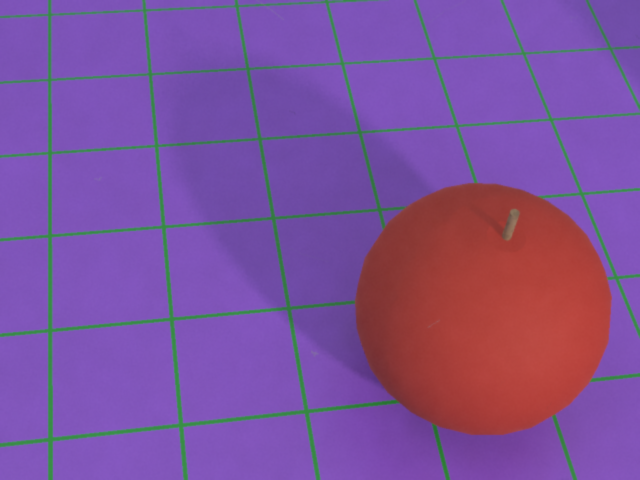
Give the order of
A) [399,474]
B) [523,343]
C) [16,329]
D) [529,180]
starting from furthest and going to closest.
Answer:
[529,180] → [16,329] → [399,474] → [523,343]

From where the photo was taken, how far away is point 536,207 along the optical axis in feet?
0.930

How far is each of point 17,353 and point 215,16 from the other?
0.569ft

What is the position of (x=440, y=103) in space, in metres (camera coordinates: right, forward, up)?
(0.048, 0.400, 0.054)

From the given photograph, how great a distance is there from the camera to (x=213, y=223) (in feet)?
1.164

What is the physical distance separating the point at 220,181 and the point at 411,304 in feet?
0.393

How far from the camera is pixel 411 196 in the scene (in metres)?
0.369

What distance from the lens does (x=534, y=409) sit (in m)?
0.275

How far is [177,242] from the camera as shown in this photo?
1.144 ft

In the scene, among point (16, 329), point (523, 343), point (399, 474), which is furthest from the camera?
point (16, 329)

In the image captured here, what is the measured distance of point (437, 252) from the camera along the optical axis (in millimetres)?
272

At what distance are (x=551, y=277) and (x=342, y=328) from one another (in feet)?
0.281

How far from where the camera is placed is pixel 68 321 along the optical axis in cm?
32.6

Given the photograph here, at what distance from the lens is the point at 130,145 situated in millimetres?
374

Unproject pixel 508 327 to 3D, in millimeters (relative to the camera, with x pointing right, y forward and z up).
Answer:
(49, 263, -23)

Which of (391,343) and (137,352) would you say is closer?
(391,343)

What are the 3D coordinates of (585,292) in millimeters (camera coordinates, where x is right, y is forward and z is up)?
(71, 272, -14)

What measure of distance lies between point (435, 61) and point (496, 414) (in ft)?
0.607

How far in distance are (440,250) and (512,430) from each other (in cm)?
5.7

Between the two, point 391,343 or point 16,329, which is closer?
point 391,343

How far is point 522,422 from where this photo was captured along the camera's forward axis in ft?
0.919

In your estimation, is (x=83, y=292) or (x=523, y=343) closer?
(x=523, y=343)

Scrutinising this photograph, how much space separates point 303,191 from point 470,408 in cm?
12.2
